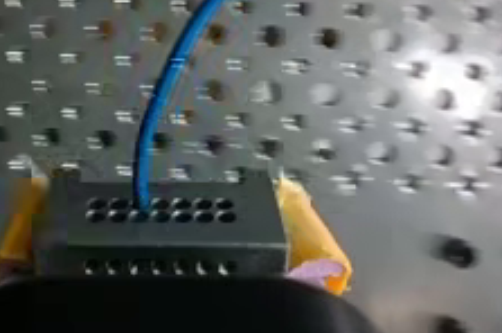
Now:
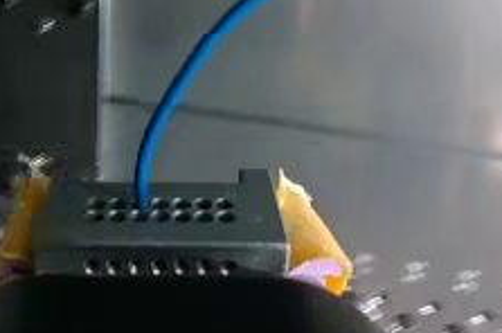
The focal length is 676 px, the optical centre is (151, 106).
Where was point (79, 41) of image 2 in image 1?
out of view
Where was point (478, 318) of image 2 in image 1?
out of view
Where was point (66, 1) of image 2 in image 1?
out of view
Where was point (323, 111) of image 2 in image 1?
out of view
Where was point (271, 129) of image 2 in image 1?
out of view
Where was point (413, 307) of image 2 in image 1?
out of view
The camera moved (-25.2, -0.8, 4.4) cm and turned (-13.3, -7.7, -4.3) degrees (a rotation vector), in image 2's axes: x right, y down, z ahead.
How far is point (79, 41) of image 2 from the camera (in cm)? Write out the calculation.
Match in image 1: out of view, so can't triangulate
Depth by eye ≈ 26.1 cm
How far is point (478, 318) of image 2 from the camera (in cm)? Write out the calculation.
Match in image 1: out of view, so can't triangulate
Depth by eye ≈ 27.2 cm
